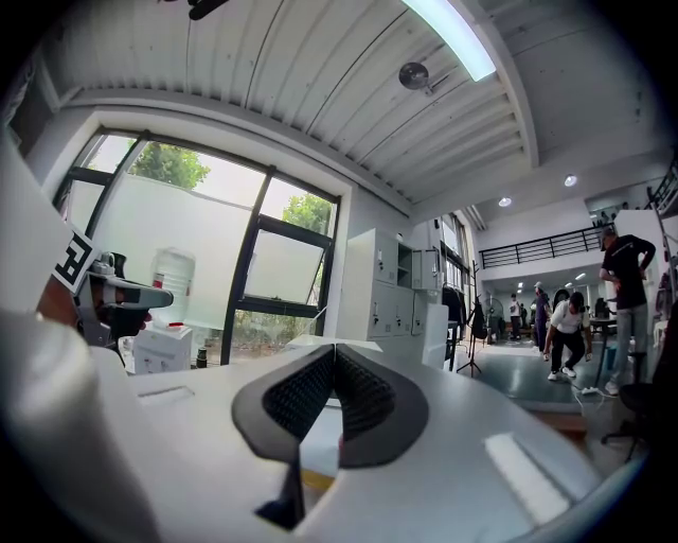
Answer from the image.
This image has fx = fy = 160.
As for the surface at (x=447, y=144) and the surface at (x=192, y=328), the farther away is the surface at (x=447, y=144).
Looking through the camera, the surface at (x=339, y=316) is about 1.5 metres away.
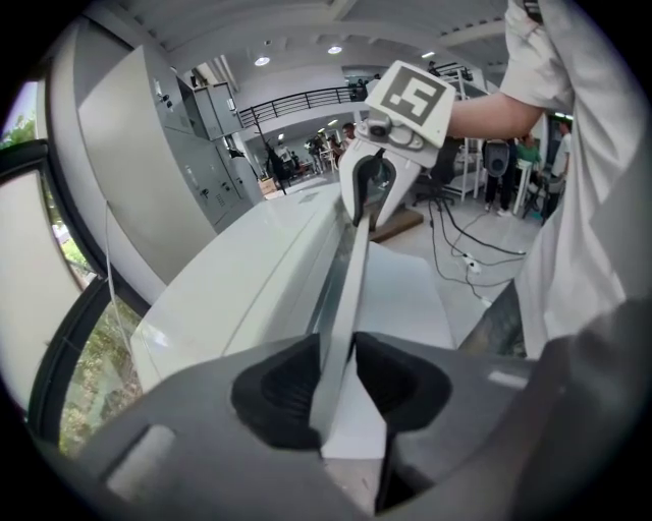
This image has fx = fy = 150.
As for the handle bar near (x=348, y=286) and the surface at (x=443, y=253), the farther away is the surface at (x=443, y=253).
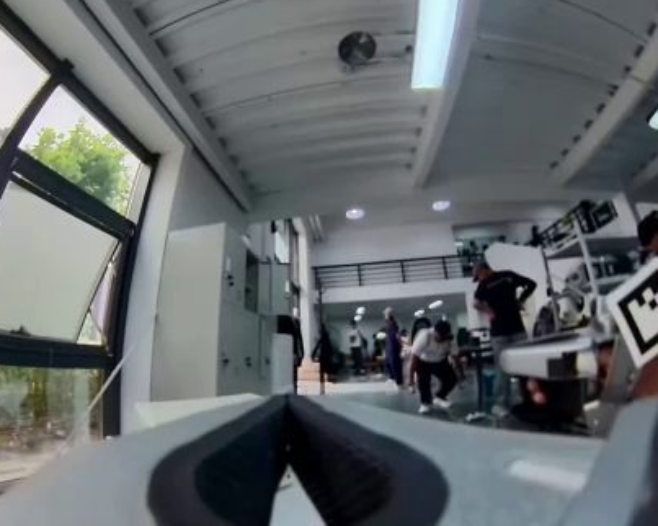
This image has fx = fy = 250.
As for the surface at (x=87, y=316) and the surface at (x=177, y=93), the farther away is the surface at (x=177, y=93).
